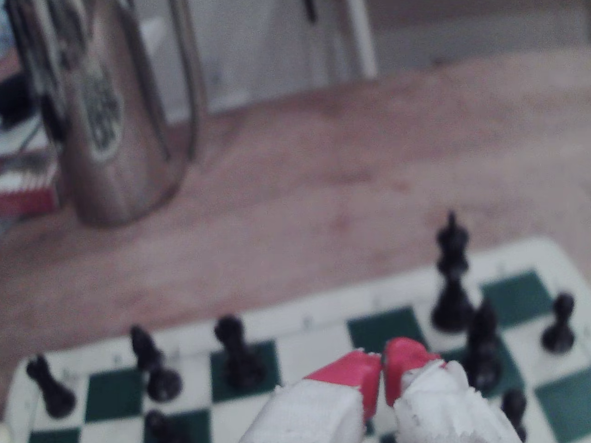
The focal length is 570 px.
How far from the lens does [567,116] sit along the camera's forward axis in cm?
44.1

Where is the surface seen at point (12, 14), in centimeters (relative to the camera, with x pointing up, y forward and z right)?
(15.0, 32.6, -20.5)

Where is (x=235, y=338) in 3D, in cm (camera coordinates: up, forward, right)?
(-5.7, 27.3, -2.9)

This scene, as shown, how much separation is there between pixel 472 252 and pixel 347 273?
3.00 inches

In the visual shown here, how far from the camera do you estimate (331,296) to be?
1.052 feet

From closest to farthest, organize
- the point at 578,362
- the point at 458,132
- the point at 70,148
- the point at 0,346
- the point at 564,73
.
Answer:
1. the point at 578,362
2. the point at 0,346
3. the point at 70,148
4. the point at 458,132
5. the point at 564,73

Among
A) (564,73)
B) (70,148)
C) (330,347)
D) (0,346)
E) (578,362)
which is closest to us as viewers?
(578,362)

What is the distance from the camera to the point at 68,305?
0.36 meters

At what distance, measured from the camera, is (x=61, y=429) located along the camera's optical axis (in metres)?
0.27

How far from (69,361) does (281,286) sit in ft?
0.46

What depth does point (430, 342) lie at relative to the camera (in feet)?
0.91

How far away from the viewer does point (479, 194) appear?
37.1cm

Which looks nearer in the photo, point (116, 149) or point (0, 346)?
point (0, 346)

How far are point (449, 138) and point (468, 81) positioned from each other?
0.13 m

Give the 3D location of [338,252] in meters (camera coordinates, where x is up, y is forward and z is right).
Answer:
(-0.019, 0.352, 0.026)

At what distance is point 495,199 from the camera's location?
0.36 meters

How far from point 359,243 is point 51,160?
32.7 centimetres

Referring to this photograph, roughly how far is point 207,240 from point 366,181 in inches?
4.79

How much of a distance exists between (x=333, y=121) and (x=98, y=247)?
0.771 ft

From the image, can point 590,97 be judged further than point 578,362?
Yes

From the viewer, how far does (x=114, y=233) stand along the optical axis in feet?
1.39

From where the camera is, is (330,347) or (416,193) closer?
(330,347)

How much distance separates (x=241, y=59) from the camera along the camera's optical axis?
636mm
